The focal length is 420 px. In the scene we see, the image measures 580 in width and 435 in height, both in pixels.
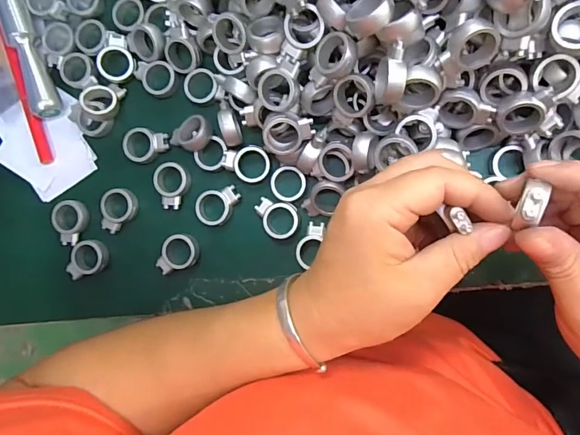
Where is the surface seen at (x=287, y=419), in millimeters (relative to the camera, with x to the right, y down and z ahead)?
(-1, 94, 202)

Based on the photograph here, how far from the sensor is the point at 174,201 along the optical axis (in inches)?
12.63

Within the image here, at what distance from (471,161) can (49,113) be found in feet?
1.024

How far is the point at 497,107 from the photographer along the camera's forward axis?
0.792 feet

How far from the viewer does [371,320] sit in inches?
7.63

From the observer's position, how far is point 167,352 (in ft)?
0.794

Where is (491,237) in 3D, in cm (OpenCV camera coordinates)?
(9.7, 1.0, 19.7)

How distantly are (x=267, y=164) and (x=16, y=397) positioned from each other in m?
0.194

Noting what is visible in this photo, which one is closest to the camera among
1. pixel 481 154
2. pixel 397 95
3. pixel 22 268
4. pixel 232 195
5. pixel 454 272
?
pixel 454 272

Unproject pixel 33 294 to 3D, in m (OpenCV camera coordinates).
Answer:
(-0.199, 0.060, 0.346)

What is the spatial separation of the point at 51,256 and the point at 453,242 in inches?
11.98

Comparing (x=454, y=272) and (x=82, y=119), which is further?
(x=82, y=119)

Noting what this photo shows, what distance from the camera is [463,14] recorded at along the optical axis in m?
0.216

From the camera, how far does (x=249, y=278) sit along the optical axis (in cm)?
31.7

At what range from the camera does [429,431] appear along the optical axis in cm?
20.4

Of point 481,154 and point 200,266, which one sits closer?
point 481,154

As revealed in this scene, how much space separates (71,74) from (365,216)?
276 mm

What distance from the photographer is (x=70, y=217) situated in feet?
1.125

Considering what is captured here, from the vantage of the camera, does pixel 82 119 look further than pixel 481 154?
Yes

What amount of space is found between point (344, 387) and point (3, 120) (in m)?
0.320

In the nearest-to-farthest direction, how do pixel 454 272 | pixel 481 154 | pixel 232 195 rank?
pixel 454 272 < pixel 481 154 < pixel 232 195

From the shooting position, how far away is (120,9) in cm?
32.3

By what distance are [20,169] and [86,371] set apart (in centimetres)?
18.3
